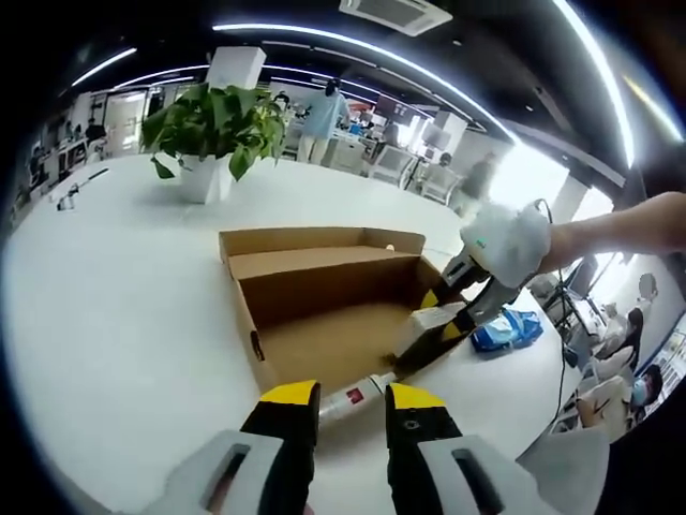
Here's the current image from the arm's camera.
i need the depth for point (429, 230)
Give it in inches.
approximately 30.0 inches
Q: distance between point (511, 327) and point (398, 232), in inches?
approximately 12.7 inches
Work out how far point (398, 232) is from the camera's viewpoint. Give it in inches.
approximately 16.1 inches
How much distance separates the camera from point (271, 185), in inches?
approximately 24.6 inches
